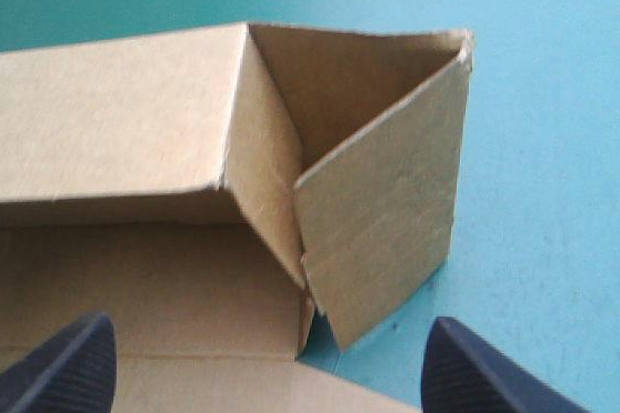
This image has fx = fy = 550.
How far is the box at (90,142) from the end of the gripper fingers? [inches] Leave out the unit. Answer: 7.9
